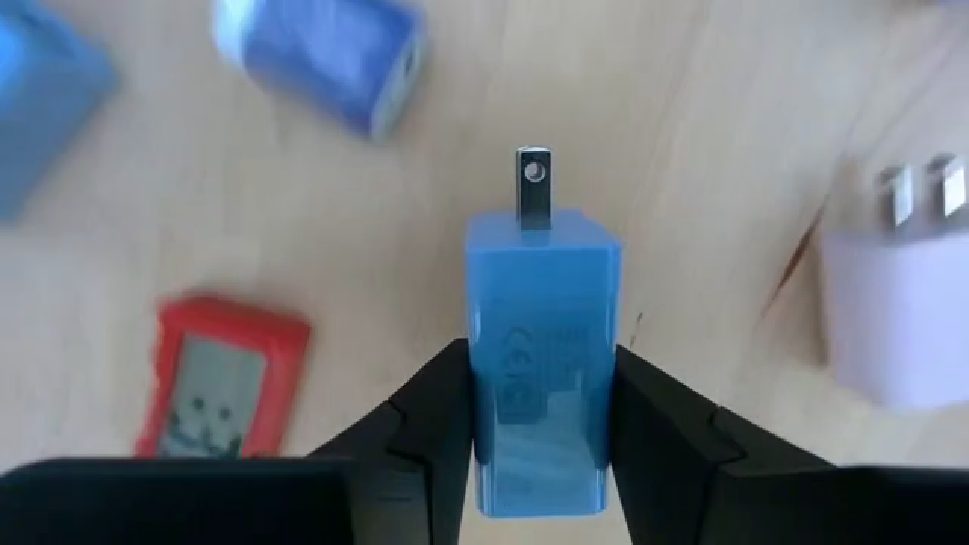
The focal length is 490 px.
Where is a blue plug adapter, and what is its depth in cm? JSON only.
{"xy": [541, 371], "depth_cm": 8.8}
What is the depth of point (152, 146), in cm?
12.9
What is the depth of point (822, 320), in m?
0.145
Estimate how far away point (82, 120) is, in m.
0.123
